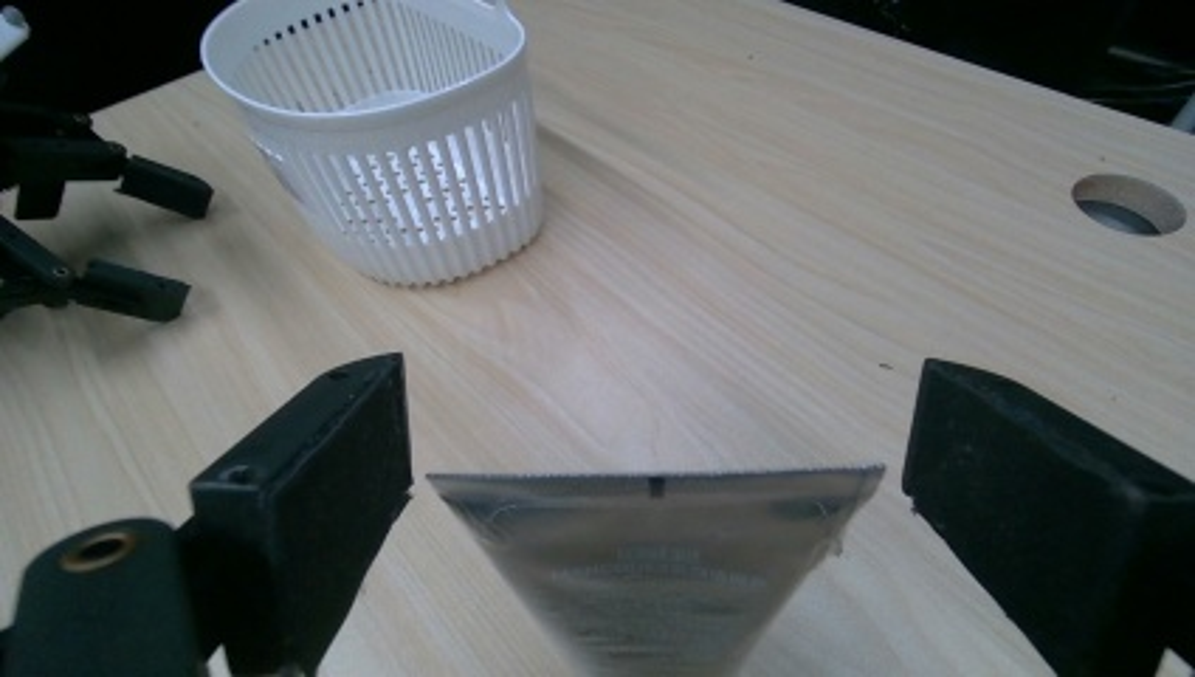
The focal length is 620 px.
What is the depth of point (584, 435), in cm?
25.2
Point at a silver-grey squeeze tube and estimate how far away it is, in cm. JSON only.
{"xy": [663, 579], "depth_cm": 9.7}
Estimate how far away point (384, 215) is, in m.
0.268
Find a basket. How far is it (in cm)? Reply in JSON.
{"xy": [381, 156], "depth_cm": 24.1}
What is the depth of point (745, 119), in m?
0.383
